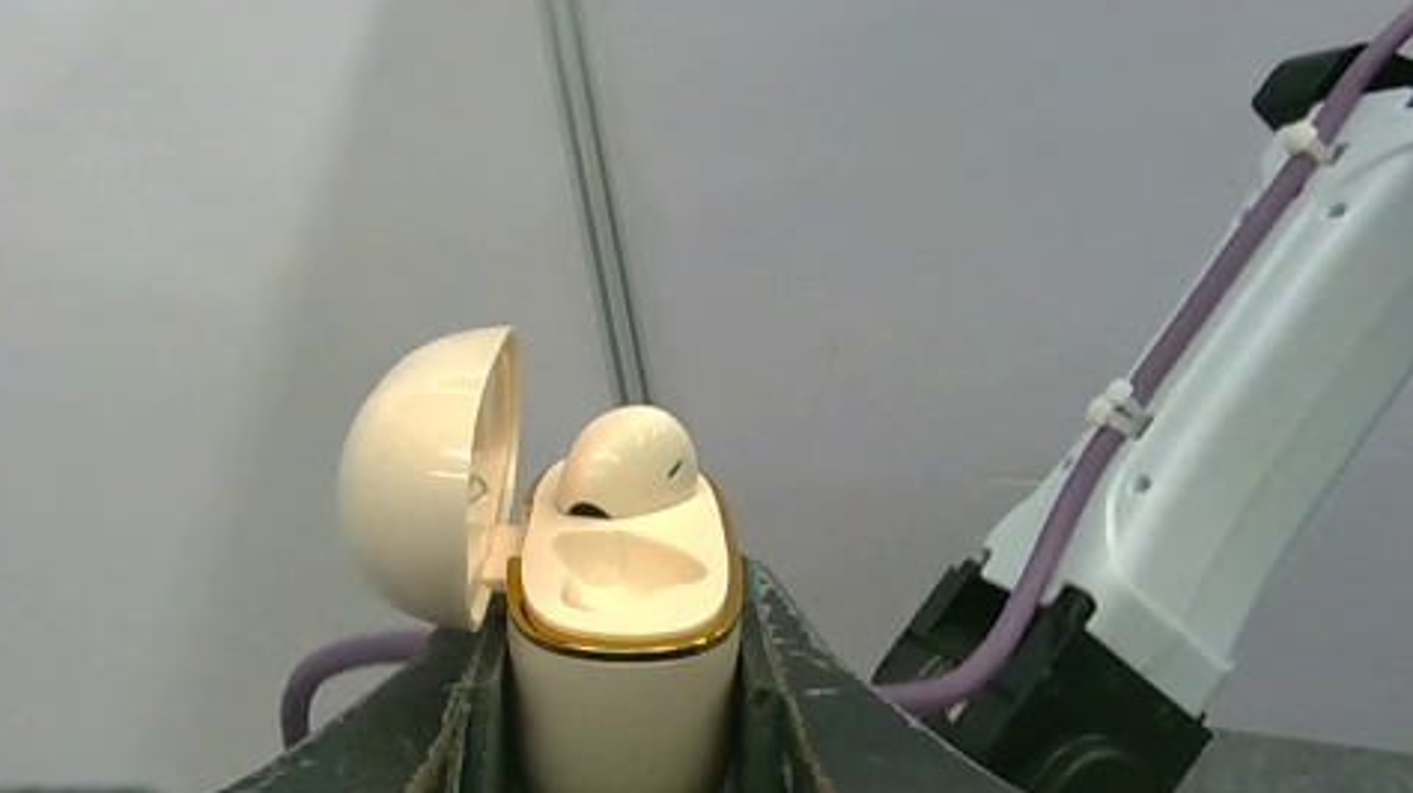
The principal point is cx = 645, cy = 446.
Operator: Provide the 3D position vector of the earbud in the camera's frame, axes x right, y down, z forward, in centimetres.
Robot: (-0.1, 0.2, 13.1)
